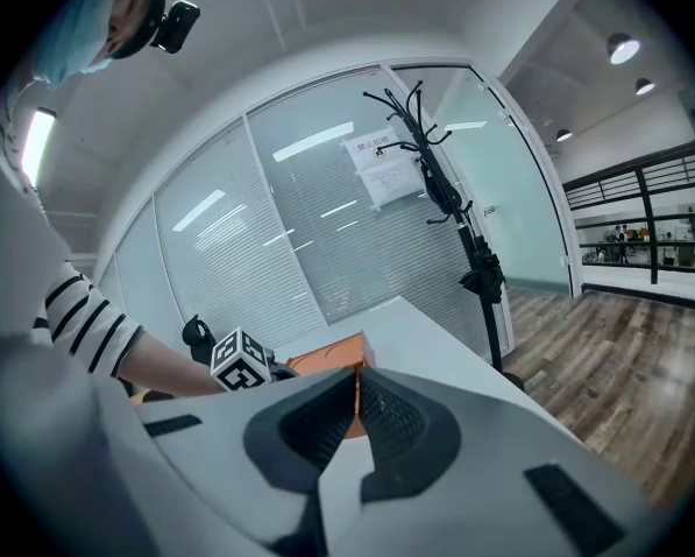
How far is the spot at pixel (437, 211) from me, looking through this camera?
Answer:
roughly 0.927 m
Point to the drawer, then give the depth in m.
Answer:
drawer not visible
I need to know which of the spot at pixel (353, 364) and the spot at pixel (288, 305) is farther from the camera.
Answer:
the spot at pixel (288, 305)
